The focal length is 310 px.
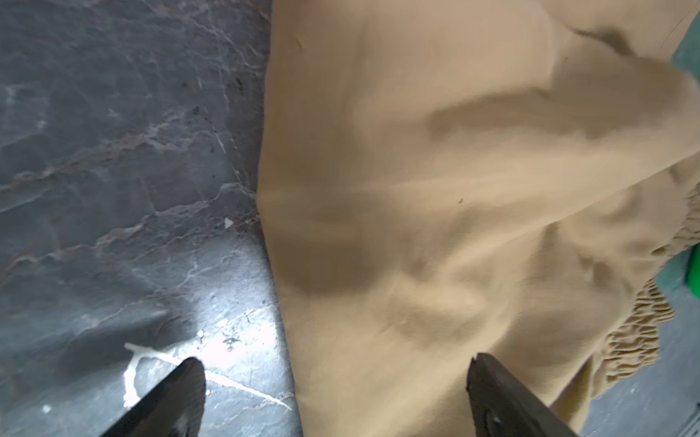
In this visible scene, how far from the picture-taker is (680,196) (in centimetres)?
16.5

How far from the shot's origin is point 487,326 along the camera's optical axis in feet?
0.46

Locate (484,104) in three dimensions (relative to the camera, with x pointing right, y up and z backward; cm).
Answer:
(4.7, 3.7, -10.8)

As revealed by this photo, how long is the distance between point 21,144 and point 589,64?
0.20m

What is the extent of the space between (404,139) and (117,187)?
3.42 inches

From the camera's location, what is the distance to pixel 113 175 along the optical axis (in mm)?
85

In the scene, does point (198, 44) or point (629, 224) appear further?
point (629, 224)

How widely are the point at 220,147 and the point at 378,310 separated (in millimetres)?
76

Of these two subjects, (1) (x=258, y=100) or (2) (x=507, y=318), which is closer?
(1) (x=258, y=100)

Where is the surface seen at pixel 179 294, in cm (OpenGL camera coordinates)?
(-5.6, -2.3, -10.1)

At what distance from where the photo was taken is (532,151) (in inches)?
4.29

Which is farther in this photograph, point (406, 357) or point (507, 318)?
point (507, 318)

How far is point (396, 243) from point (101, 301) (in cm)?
9.4

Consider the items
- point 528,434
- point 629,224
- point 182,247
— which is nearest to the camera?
point 528,434

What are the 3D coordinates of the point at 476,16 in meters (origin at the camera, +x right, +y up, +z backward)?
(0.040, 0.061, -0.098)

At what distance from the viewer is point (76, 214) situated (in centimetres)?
8.3

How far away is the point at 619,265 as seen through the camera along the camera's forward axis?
0.17m

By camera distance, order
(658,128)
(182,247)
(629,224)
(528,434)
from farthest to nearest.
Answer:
(629,224)
(658,128)
(182,247)
(528,434)

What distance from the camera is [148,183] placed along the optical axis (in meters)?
0.09

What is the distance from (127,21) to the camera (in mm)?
78

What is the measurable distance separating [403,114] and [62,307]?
0.372 ft

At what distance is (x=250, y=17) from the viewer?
0.09 meters

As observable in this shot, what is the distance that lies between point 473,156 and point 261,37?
0.08m
